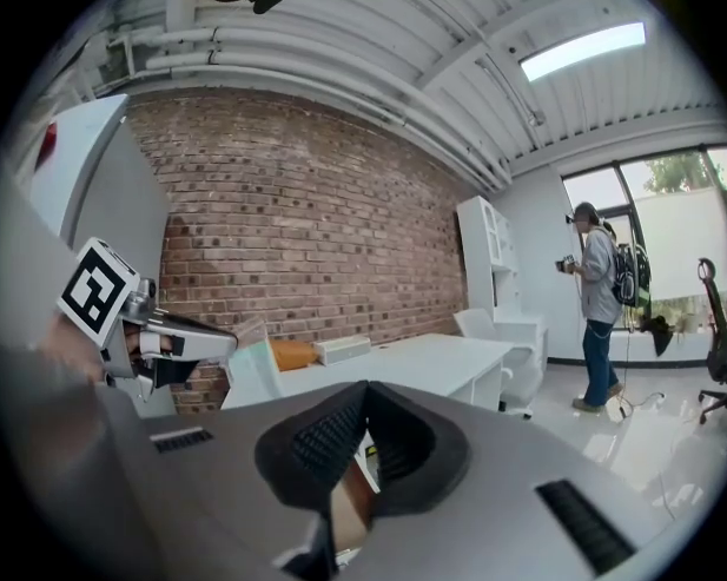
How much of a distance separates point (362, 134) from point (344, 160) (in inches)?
14.97

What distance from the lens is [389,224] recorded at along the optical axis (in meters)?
1.170

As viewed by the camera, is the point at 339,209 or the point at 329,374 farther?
the point at 339,209

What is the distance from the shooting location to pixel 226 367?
0.548ft

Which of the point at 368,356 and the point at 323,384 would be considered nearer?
the point at 323,384

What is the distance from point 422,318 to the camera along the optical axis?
1.265m

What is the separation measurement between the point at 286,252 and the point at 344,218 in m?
0.396

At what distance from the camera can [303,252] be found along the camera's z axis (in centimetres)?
87.8

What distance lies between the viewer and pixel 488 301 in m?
1.342

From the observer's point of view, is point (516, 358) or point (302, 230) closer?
point (302, 230)

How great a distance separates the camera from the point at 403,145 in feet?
4.446

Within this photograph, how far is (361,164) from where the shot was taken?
43.10 inches

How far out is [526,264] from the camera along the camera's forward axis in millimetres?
1875

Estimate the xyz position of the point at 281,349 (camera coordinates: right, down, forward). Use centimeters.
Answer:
(-32.9, 23.2, 65.1)

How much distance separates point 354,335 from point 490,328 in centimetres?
110.1

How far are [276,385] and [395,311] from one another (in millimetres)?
1013

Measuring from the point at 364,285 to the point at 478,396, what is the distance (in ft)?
3.157

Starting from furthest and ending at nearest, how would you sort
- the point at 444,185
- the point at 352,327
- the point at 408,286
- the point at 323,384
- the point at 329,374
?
the point at 444,185 > the point at 408,286 > the point at 352,327 > the point at 329,374 > the point at 323,384

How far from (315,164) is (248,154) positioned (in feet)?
1.281

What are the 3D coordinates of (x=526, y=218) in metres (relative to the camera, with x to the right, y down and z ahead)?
(2.261, -1.027, 1.826)

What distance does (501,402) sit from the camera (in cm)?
92.4

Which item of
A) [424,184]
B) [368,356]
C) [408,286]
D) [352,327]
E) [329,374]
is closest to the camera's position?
[329,374]

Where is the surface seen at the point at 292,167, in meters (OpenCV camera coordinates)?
(-0.409, -0.699, 0.864)
